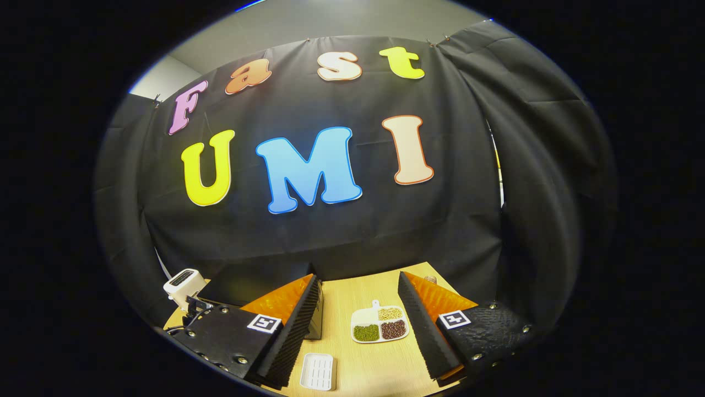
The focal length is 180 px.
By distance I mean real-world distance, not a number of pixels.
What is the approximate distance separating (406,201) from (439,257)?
33.8 centimetres

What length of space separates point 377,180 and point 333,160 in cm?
17.0

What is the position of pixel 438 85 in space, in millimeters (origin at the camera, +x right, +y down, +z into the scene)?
(392, -609, 561)

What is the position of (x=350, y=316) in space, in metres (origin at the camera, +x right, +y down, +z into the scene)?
(-0.010, 0.398, 0.434)

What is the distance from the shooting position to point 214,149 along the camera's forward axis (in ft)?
1.615

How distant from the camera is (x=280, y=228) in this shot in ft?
1.973

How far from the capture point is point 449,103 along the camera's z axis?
0.571 metres

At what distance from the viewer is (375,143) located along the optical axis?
593 millimetres

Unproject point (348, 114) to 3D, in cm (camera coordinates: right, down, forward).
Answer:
(-1.6, -35.8, 56.6)

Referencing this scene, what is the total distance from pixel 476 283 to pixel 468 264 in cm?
11.5

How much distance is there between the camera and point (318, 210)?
60.8 centimetres

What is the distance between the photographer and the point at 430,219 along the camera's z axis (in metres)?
0.654

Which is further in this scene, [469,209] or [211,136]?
[469,209]

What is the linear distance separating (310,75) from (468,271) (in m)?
1.160

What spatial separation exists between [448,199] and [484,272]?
1.404 ft

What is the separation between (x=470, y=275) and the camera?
58.7 cm

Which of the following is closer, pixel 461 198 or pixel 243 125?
pixel 243 125

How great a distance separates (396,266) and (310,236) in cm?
37.4

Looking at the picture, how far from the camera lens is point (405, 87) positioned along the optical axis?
0.565m

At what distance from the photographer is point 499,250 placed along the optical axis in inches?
23.56
